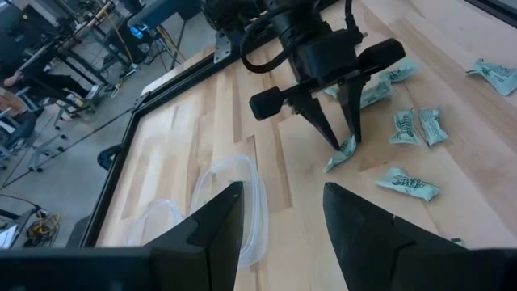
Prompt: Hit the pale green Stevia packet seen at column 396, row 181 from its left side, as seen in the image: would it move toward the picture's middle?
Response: no

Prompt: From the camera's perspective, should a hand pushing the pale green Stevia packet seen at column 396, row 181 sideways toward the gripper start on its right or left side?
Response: right

